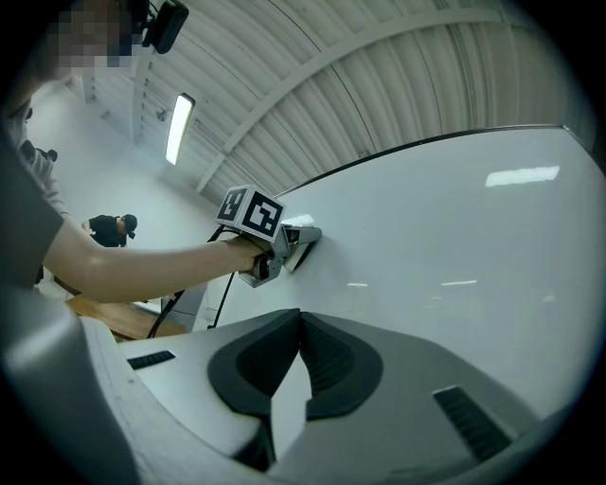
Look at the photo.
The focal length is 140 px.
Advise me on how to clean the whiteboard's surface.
Wipe gently with a soft cloth or eraser.
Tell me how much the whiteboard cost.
I can't tell the whiteboard's price from the photo.
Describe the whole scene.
A person on the left reaches out with a handheld device topped by a cube with black-and-white patterns, holding it against a large glossy white board. Another person in dark clothing and a cap is in the background near a white wall, under a ribbed ceiling with a bright light. A gripper with dark, ridged fingers fills the bottom of the view.
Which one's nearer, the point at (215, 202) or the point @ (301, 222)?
The point @ (301, 222).
